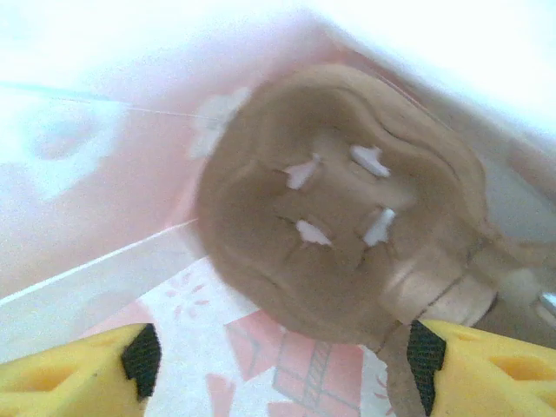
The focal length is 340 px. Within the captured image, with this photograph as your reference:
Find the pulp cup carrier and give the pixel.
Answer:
(339, 209)

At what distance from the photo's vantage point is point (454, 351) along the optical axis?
0.248ft

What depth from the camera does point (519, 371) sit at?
0.071 metres

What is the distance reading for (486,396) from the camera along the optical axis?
2.55 inches

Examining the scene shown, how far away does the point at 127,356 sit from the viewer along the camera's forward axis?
8.0cm

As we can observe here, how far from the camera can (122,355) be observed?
0.257 ft

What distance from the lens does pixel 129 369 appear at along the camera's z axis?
81 millimetres

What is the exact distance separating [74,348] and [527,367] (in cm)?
9.8

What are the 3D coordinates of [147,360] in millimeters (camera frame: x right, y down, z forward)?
(-37, 42, 92)

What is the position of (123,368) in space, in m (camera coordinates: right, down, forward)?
(-0.037, 0.038, 0.079)

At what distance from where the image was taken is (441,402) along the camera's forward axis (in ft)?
0.268

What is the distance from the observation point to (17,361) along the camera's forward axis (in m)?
0.070
